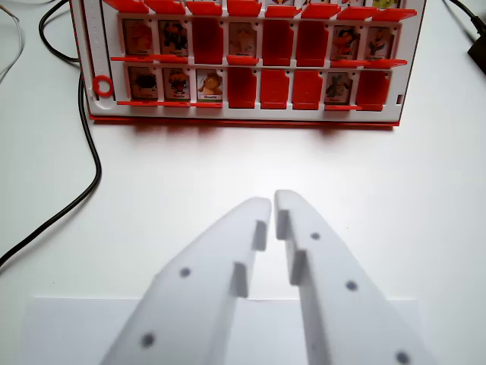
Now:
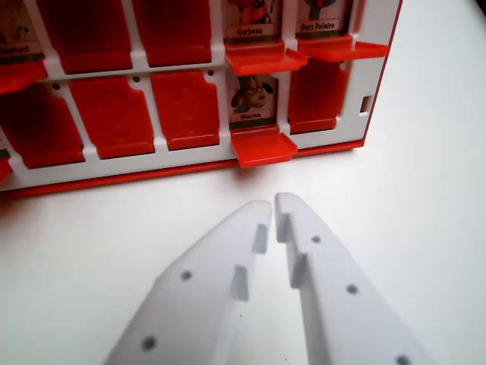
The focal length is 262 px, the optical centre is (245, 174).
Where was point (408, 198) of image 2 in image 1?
[428, 158]
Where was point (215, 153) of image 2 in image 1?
[314, 115]
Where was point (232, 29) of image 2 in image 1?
[333, 56]
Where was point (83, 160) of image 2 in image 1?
[253, 107]
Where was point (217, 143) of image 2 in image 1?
[317, 109]
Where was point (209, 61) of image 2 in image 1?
[322, 66]
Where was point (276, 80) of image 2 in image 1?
[351, 80]
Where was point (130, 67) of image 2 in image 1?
[288, 65]
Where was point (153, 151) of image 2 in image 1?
[285, 108]
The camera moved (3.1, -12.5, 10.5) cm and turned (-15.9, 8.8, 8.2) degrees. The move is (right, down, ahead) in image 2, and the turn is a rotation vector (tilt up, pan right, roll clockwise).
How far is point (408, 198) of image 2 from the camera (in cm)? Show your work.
Match in image 1: (428, 158)
Lens distortion: small
With the camera's turn undone = (428, 158) rotated by (15.9, -8.8, -8.2) degrees = (374, 64)
Shift in y = 64 - 198 = -134 px
Pixels from centre = 64 - 174 = -110 px
Depth = (focal length · move down - pixels from centre · move ahead) / shift = (262 · (-12.5) - (-110) · 10.5) / (-134) = (-3275 - (-1155)) / (-134) = -2120 / (-134) = 15.8 cm
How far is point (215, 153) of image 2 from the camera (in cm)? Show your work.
Match in image 1: (314, 115)
Lens distortion: small
With the camera's turn undone = (314, 115) rotated by (15.9, -8.8, -8.2) degrees = (262, 27)
Shift in y = 27 - 153 = -126 px
Pixels from centre = 27 - 174 = -147 px
Depth = (focal length · move down - pixels from centre · move ahead) / shift = (262 · (-12.5) - (-147) · 10.5) / (-126) = (-3275 - (-1543.5)) / (-126) = -1731.5 / (-126) = 13.7 cm
